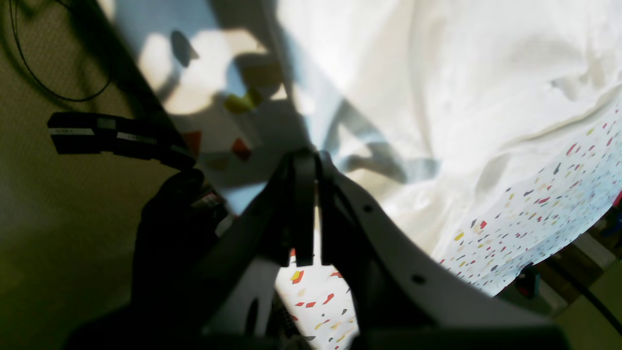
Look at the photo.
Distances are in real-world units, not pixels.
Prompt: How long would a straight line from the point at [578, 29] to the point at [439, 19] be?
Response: about 12.3 centimeters

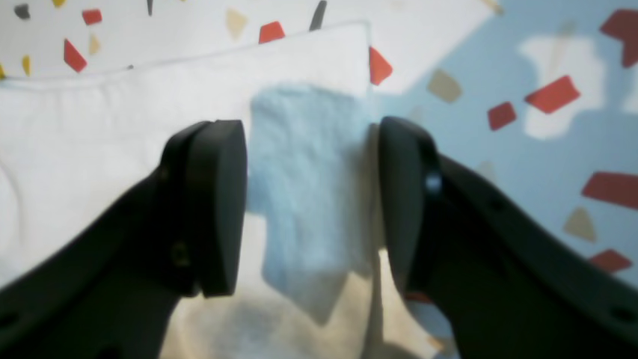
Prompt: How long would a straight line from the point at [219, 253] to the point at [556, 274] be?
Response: about 6.2 centimeters

